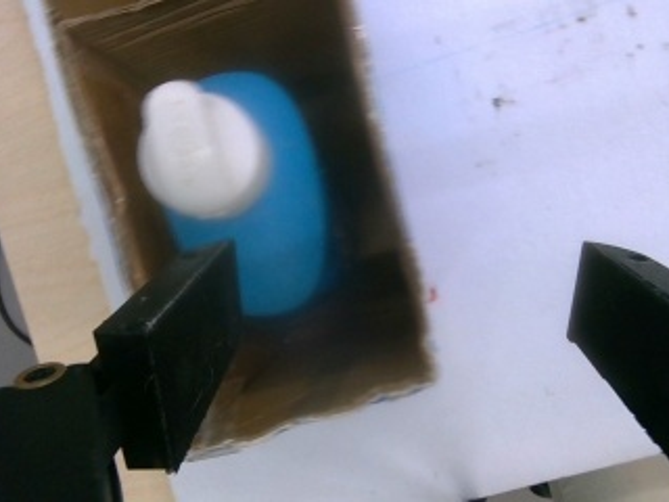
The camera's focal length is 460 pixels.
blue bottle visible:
yes
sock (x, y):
not in this picture
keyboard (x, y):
can't see any keyboard
